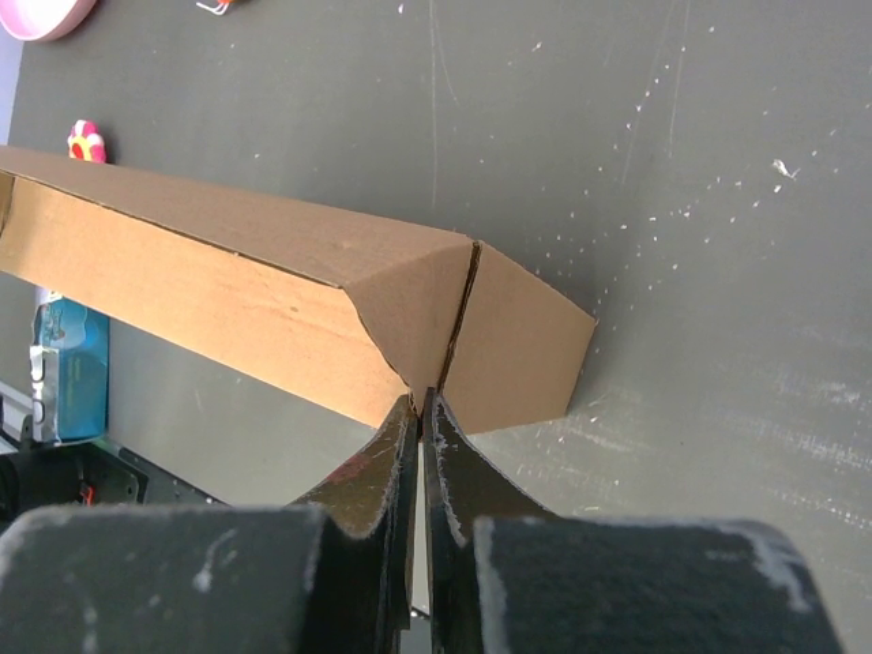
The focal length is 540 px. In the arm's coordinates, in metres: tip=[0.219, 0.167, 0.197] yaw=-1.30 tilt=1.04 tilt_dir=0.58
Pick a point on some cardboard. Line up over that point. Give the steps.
Cardboard: pixel (495, 341)
Going straight down, the gripper lands at: (515, 396)
Error right in the image ≈ 0.002 m
Error up in the image ≈ 0.021 m
Image right, in the arm's axes = (cos(yaw), sin(yaw)) = (cos(-1.30), sin(-1.30)) = (0.267, -0.964)
Image up, in the arm's axes = (-sin(yaw), cos(yaw)) = (0.964, 0.267)
Move = error right × image right + error up × image up = 0.002 × (0.267, -0.964) + 0.021 × (0.964, 0.267) = (0.021, 0.004) m
New position = tip + move = (0.219, 0.167) + (0.021, 0.004) = (0.240, 0.171) m
Distance to move = √(0.021² + 0.004²) = 0.021 m
Lined up before moving (within 0.02 m)? 0.021 ≥ 0.02, so no
